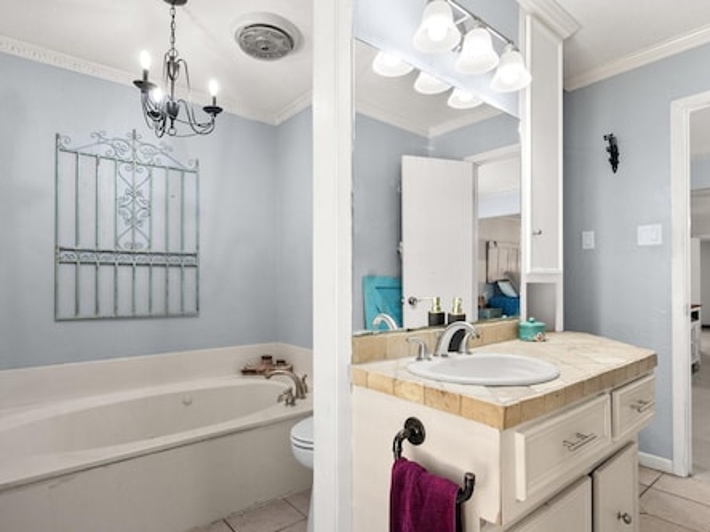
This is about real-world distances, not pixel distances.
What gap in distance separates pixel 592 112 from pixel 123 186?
3042 mm

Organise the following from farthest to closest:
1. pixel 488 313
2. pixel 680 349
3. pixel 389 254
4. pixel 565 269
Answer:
pixel 565 269, pixel 680 349, pixel 488 313, pixel 389 254

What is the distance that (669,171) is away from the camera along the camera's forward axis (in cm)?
230

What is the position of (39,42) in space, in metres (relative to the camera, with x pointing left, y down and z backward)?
(1.72, -1.21, -2.27)

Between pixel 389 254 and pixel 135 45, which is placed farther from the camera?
pixel 135 45

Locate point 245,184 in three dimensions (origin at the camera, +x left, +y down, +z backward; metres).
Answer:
(0.82, -0.60, -3.02)

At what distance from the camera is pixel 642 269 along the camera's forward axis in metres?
2.38

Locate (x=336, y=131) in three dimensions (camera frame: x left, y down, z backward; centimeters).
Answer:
(6, -41, -127)

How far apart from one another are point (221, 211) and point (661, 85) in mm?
2888

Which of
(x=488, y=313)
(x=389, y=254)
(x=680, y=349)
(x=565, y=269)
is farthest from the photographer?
(x=565, y=269)

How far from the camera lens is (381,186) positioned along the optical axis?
4.77ft

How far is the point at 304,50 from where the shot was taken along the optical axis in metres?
2.36

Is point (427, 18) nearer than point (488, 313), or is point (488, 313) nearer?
point (427, 18)

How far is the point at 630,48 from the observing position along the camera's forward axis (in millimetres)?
2414

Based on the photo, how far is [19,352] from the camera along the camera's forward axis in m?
2.18

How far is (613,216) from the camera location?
251 centimetres

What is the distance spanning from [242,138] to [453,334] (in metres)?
2.32

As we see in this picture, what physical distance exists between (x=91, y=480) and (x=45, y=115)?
78.5 inches

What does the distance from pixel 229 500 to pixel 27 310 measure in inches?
60.8

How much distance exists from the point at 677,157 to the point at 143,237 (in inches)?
128

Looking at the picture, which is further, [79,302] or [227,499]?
[79,302]

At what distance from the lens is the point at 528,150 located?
2.04m

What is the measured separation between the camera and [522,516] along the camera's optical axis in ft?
3.18
